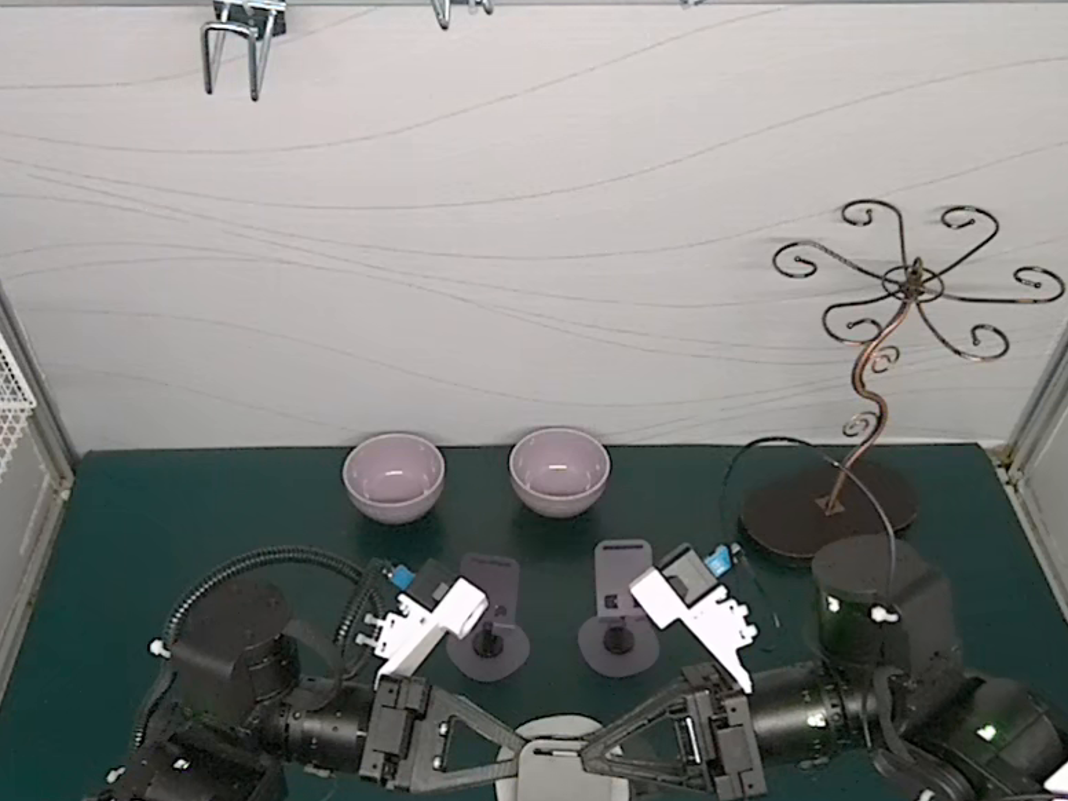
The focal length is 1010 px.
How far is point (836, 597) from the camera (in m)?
0.552
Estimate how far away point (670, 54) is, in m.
0.902
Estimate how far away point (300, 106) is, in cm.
93.1
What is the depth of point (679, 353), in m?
1.180
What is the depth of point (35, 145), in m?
0.967
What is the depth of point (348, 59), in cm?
88.8
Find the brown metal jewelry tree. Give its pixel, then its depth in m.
(841, 504), 1.166 m
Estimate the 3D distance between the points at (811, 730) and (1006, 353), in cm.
46.4
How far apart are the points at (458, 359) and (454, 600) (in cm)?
56.8
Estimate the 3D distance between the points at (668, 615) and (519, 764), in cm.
13.0
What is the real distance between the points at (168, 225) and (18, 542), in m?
0.431
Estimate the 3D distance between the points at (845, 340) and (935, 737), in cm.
46.0
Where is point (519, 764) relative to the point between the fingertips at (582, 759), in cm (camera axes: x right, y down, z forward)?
-3.9, 0.3, -0.4
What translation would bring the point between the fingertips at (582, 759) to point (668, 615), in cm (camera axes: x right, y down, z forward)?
4.9, -9.0, -2.2
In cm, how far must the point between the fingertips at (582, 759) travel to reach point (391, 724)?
12.1
